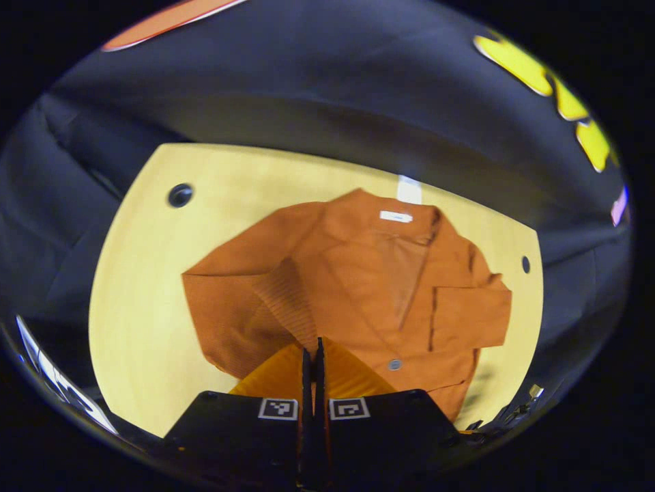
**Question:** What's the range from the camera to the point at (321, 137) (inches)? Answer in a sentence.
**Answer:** The depth of the point at (321, 137) is 11.4 in.

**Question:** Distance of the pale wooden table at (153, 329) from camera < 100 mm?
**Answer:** nope

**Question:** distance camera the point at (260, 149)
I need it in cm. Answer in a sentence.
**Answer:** Relative to the camera, the point at (260, 149) sits at a depth of 36.6 cm.

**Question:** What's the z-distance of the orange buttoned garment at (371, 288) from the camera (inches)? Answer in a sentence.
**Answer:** Looking through the camera, the orange buttoned garment at (371, 288) is about 12.2 in away.

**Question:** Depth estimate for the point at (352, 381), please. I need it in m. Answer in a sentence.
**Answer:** Looking through the camera, the point at (352, 381) is about 0.087 m away.

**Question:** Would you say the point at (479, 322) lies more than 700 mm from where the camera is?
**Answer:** nope

